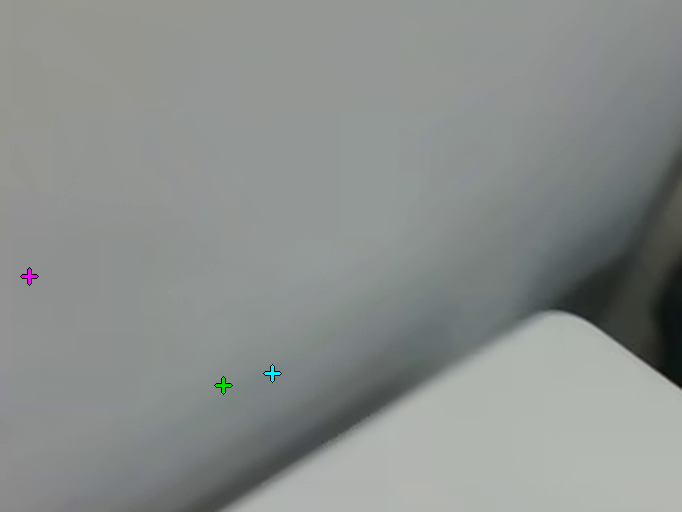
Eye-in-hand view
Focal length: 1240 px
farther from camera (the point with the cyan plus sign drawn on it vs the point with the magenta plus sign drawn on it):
The point with the cyan plus sign drawn on it
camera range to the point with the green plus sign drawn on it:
25 inches
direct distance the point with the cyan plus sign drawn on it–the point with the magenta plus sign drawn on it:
9 inches
